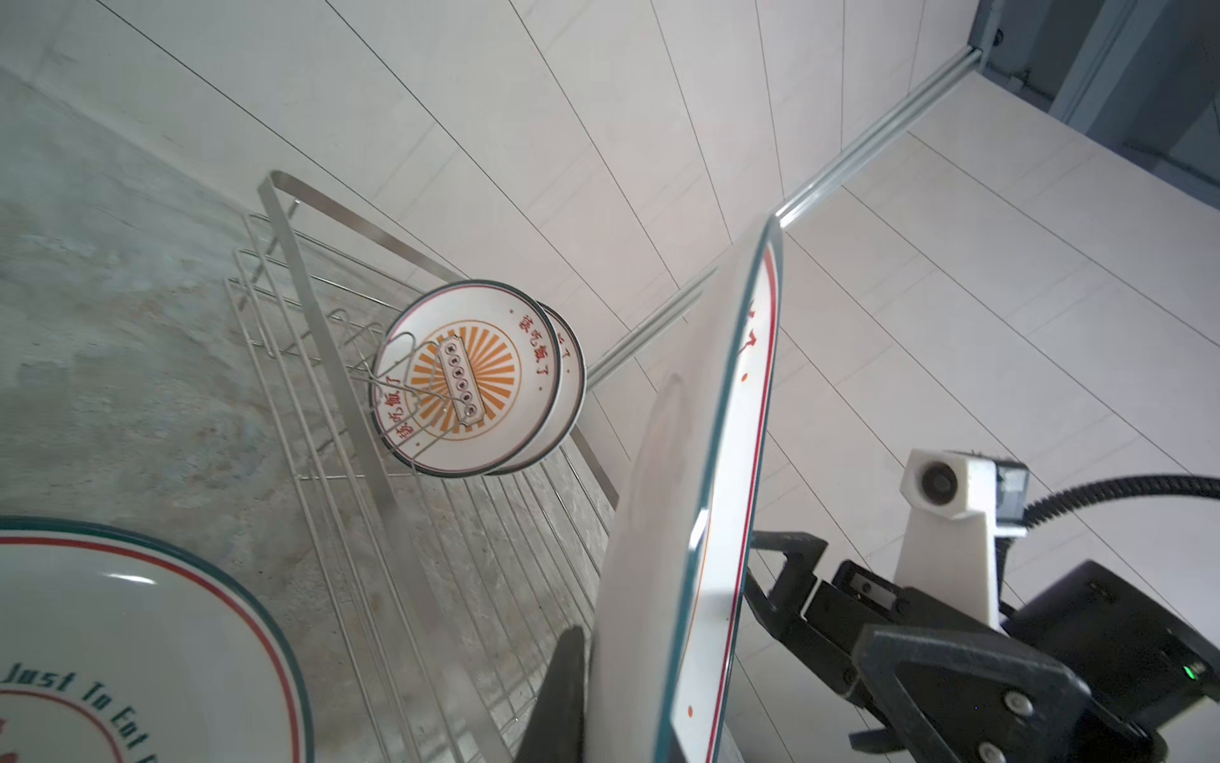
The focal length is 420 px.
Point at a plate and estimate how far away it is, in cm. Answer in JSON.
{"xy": [472, 345], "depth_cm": 40.7}
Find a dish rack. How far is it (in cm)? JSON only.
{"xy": [459, 565], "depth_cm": 38.5}
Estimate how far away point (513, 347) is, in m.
0.403
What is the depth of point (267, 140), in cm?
42.9
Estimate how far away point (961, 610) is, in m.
0.212
